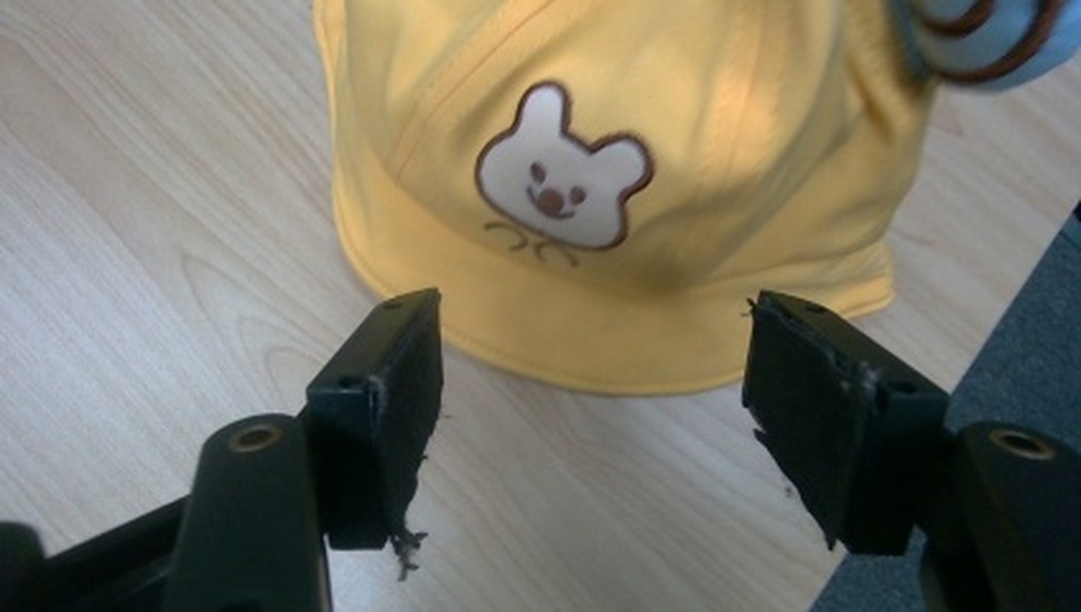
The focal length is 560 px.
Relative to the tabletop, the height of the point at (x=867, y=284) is 1.0 inches.
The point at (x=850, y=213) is 2.4 inches above the tabletop.
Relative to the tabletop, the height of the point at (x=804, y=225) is 2.3 inches.
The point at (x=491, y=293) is 0.7 inches above the tabletop.
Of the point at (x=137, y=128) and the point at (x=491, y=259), the point at (x=137, y=128) is lower.
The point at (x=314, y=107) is 0.0 inches above the tabletop.
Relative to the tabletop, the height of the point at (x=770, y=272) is 1.5 inches.
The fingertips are 3.7 inches off the tabletop.
